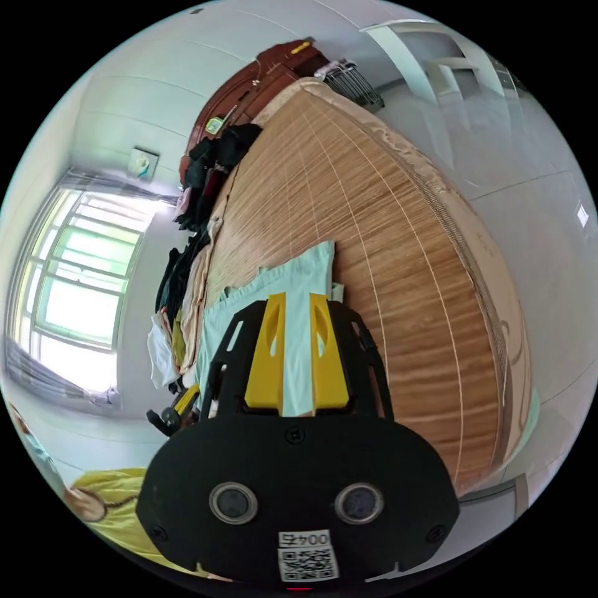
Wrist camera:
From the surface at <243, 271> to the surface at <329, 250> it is thirty-one centimetres.
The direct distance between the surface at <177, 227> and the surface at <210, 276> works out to two hundred twelve centimetres.
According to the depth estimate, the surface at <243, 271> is forty-eight centimetres from the camera.
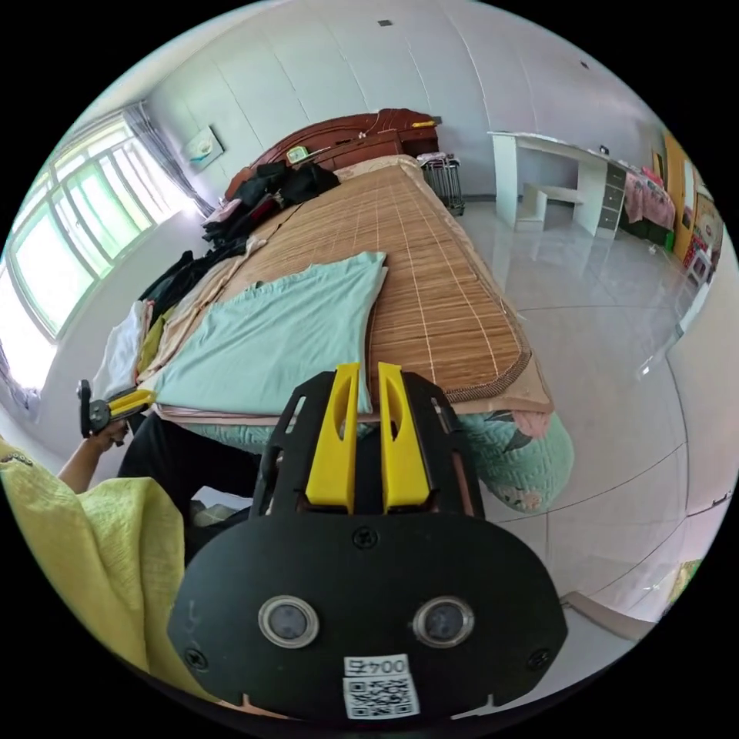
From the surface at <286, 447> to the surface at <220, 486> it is eighty centimetres.
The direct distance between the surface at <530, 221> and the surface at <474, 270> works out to one hundred seventy-five centimetres.
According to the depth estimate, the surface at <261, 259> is seventy-two centimetres from the camera.
